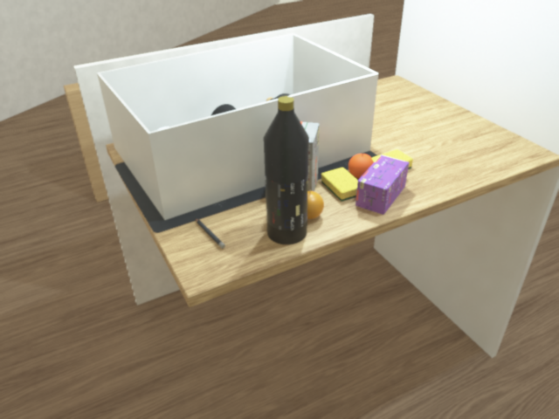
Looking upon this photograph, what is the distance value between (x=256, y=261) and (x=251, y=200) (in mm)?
219

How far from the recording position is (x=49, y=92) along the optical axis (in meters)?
3.75

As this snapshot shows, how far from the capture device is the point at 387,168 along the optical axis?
3.862ft

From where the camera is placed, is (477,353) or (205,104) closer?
(205,104)

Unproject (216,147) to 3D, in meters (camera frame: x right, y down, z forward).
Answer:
(-0.141, -0.137, 1.116)

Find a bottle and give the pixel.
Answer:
[286, 175]

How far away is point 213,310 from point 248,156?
1.03m

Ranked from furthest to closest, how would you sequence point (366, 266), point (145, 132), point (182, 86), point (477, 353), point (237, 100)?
point (366, 266) → point (477, 353) → point (237, 100) → point (182, 86) → point (145, 132)

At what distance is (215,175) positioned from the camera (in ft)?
3.78

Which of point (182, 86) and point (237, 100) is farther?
point (237, 100)

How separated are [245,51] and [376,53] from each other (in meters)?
3.32

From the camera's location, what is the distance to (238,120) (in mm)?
1110

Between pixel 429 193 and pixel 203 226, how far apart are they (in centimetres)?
54.8

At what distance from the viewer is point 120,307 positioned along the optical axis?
2059mm

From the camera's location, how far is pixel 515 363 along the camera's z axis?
180.9cm

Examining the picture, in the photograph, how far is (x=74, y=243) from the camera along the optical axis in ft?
7.88

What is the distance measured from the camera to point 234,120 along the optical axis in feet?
3.62

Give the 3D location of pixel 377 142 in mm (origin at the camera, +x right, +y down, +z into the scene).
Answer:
(280, -190, 1423)

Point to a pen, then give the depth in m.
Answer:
(210, 234), 1.082 m
